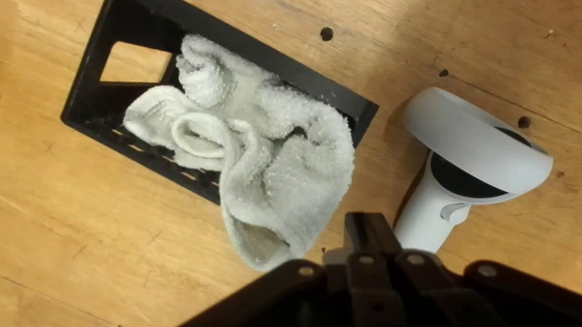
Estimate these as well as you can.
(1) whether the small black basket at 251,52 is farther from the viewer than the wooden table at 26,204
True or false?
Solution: false
